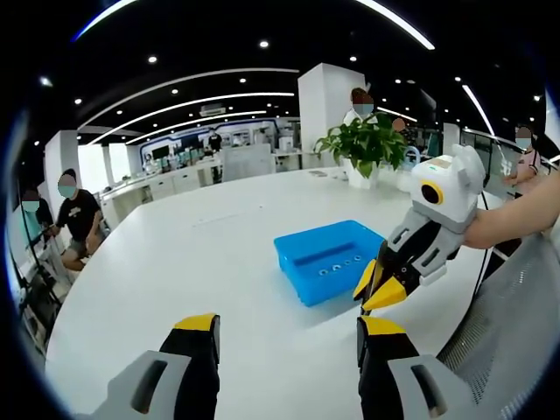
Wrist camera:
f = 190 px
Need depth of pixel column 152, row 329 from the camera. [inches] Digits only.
7.5
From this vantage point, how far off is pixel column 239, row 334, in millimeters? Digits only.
205
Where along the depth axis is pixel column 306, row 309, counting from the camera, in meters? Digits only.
0.241
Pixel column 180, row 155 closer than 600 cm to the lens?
Yes
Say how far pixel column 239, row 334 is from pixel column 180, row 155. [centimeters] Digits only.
528.7
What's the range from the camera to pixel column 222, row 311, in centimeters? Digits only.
23.8
